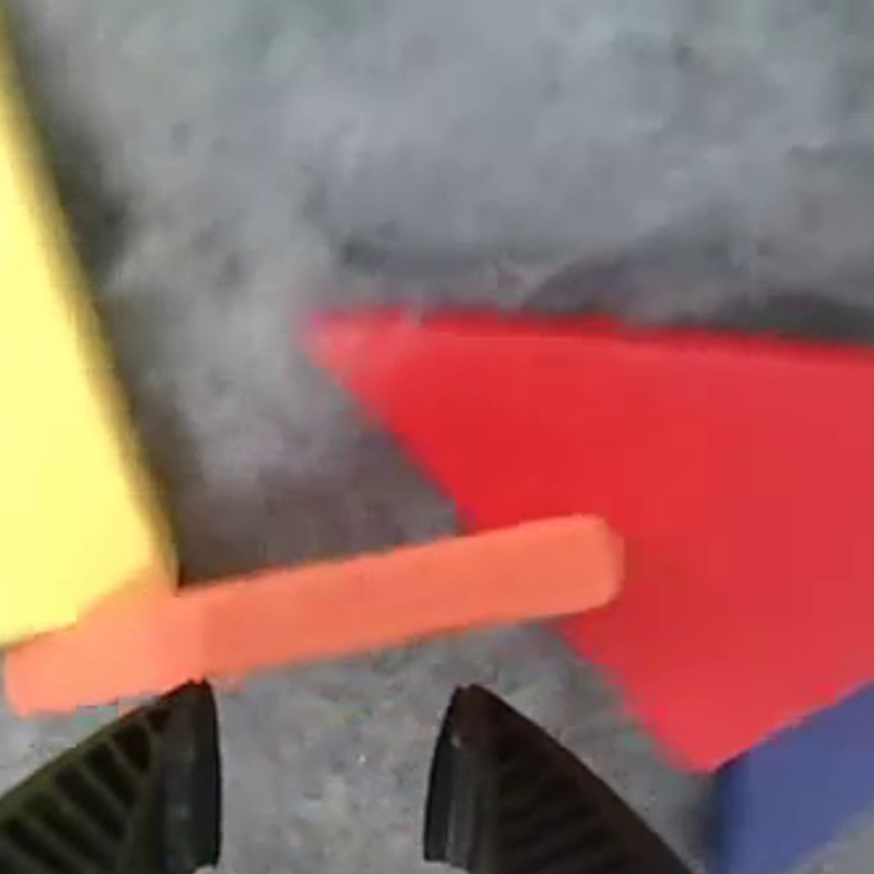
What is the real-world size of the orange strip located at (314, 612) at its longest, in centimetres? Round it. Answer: 7 centimetres
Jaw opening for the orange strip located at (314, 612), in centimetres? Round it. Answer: 1 centimetre
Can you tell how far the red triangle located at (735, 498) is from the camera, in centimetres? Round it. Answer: 13 centimetres
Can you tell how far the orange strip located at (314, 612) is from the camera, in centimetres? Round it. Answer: 13 centimetres
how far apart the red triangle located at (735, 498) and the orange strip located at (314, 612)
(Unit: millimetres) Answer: 47 millimetres
